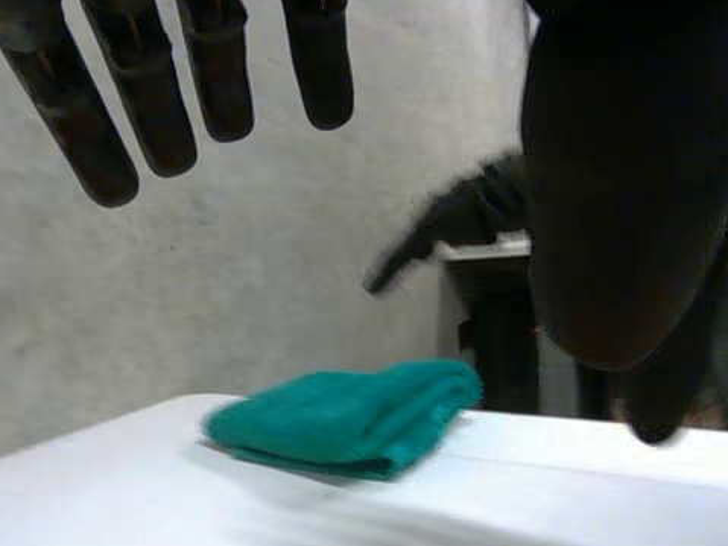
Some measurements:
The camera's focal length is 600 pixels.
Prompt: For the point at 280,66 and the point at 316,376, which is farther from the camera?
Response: The point at 280,66

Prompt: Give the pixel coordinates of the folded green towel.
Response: 348,422

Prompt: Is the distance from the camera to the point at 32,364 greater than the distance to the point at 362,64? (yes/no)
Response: No

